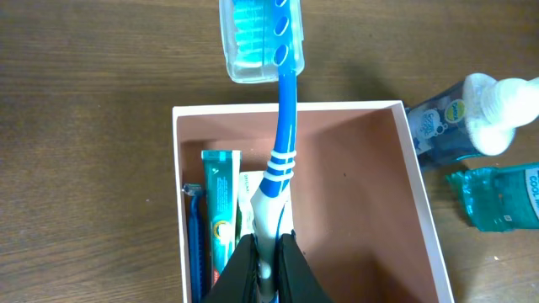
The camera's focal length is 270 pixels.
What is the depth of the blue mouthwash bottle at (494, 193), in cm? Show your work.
Real size: about 7.3 cm
Edge pixels: (492, 168), (498, 231)
Size in pixels = sqrt((498 - 492)^2 + (231 - 168)^2) = 63 px
Distance from the camera = focal length * real size / size in pixels = 270 * 7.3 / 63 = 31.3 cm
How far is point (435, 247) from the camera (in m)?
0.214
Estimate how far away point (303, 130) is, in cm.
28.2
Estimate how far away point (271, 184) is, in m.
0.086
